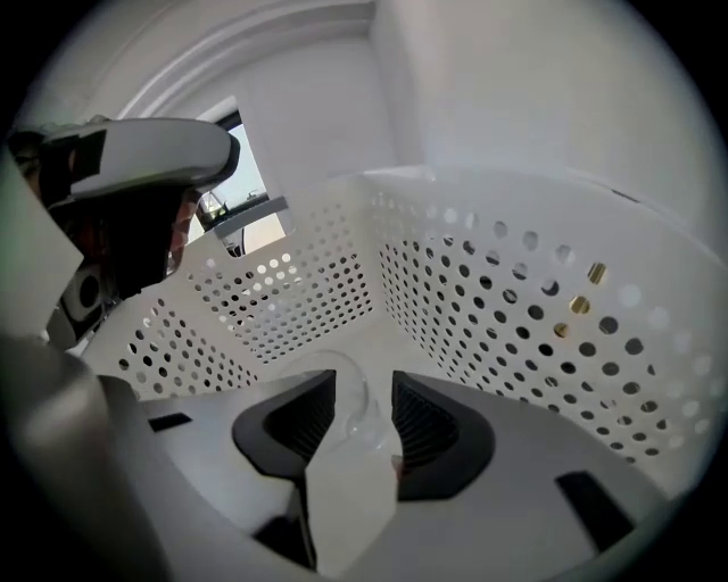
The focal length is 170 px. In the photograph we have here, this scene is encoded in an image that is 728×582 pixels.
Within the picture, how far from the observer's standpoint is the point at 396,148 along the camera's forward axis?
1.019 metres

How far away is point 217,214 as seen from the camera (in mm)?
1281

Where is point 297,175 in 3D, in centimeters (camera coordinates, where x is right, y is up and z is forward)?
(-50.4, 85.6, 111.8)

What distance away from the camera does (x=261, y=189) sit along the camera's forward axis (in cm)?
139.7

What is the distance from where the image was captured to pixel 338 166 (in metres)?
1.118

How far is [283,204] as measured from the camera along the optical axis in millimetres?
158

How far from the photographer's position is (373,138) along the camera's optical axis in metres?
1.009

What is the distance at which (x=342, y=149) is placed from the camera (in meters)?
1.042

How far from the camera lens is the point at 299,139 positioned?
0.950 meters

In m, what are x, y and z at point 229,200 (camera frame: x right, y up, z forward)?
(-1.412, 0.922, 1.412)

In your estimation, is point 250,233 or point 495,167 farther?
point 250,233

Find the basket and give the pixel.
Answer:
(489, 283)

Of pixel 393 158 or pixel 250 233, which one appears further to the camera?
pixel 250 233

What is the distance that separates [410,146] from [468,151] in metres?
0.537

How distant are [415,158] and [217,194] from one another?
1.925 meters

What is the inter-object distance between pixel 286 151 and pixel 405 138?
83.7 centimetres

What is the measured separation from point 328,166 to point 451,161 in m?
0.906

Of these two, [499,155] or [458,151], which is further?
[458,151]
